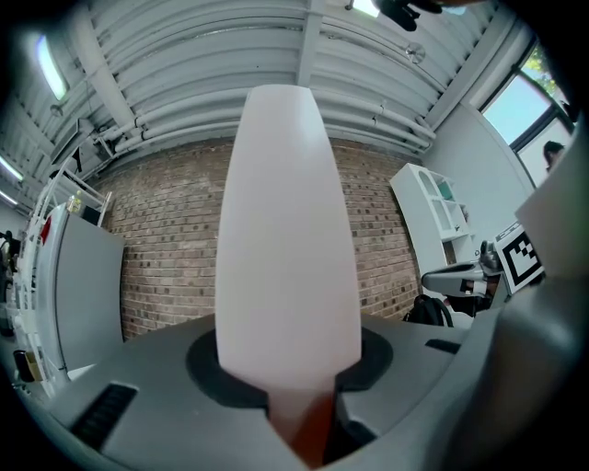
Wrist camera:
Tell me the distance between the camera and point (x=209, y=303).
A. 53.7 inches B. 27.5 inches
-> B.
distance from camera to point (x=197, y=315)?
A. 26.0 inches B. 7.6 inches C. 14.0 inches D. 48.3 inches
-> A.
Say the depth of point (x=379, y=178).
A. 48.3 inches B. 12.9 inches C. 20.0 inches D. 31.1 inches
-> A.
Compute the depth of point (x=410, y=232) in camera coordinates.
A. 38.3 inches B. 17.5 inches
-> A.
Which one's nearer, point (x=205, y=304) or point (x=237, y=120)?
A. point (x=237, y=120) B. point (x=205, y=304)
-> B.
What's the depth to point (x=398, y=309)?
A. 107.7 inches B. 196.6 inches C. 32.3 inches D. 59.0 inches
-> C.
